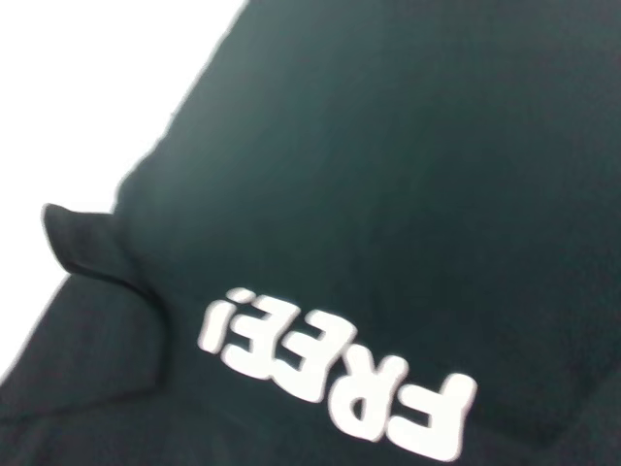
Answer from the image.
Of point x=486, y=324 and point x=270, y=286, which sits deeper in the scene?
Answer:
Point x=270, y=286.
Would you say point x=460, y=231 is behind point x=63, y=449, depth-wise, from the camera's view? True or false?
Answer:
False.
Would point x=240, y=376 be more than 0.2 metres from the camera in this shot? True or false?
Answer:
True.
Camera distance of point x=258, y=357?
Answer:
0.373 metres.
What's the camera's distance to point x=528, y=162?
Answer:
0.357 metres.
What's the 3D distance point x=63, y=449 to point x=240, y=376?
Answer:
0.141 metres.
